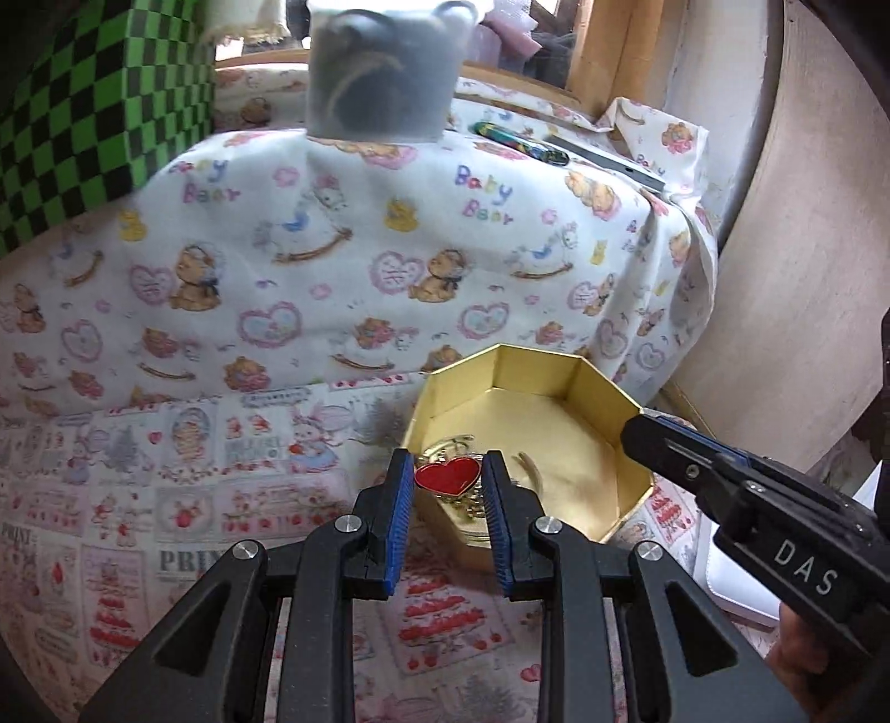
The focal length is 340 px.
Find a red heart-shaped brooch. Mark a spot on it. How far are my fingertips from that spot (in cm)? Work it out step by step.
Where the fingertips would meet: pixel (442, 460), depth: about 13.1 cm
Red heart-shaped brooch: pixel (452, 478), depth: about 12.9 cm
Ahead = object depth - fingertip depth = 12.9 - 13.1 = -0.2 cm
Right of the fingertips: about 0.4 cm
Down from the fingertips: about 0.7 cm
Total distance = sqrt(ahead^2 + right^2 + down^2) = sqrt((-0.2)^2 + 0.4^2 + 0.7^2) = 0.8 cm
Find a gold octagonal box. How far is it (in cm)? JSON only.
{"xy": [554, 417], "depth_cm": 20.6}
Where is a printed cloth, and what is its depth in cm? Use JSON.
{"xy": [217, 345], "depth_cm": 16.1}
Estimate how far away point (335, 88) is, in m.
0.111
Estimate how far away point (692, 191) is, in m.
0.201
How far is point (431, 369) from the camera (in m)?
0.238
